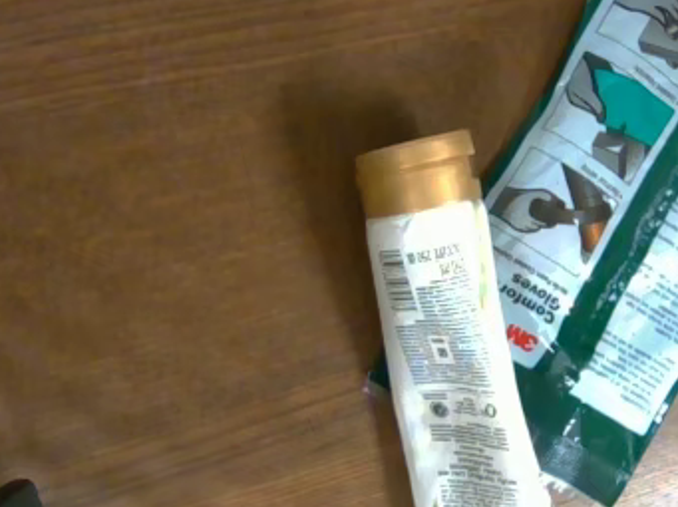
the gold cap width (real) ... 26 millimeters
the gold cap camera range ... 240 millimeters
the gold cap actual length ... 43 millimeters
